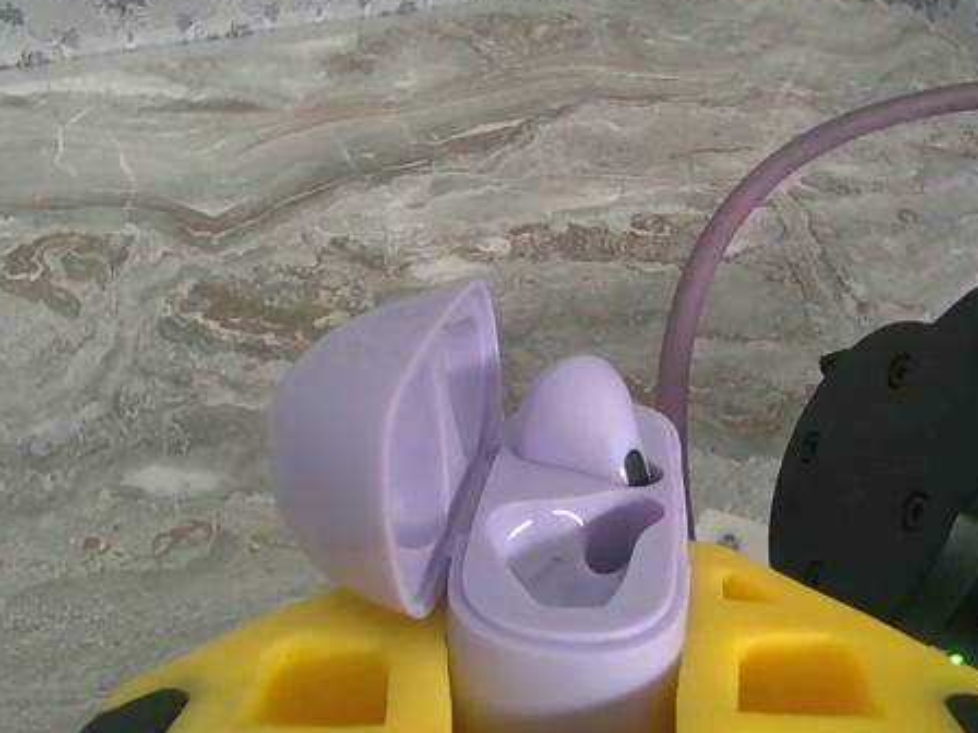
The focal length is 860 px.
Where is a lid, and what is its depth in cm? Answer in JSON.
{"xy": [387, 413], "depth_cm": 6.9}
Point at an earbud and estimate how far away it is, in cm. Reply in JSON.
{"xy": [575, 422], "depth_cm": 8.7}
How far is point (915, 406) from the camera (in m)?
0.14
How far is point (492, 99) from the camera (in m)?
0.52
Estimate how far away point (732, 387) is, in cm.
40.8
